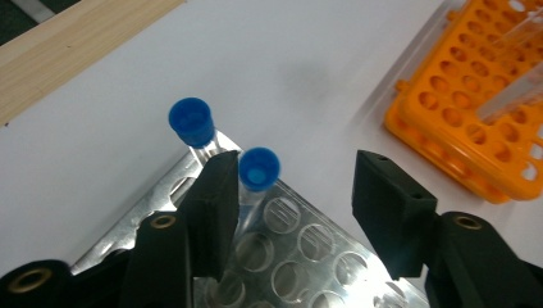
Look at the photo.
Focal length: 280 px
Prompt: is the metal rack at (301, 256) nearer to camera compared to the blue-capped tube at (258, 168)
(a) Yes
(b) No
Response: b

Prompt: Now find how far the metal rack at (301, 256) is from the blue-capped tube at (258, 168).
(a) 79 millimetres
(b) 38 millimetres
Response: a

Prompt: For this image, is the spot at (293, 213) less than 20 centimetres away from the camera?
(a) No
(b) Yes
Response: b

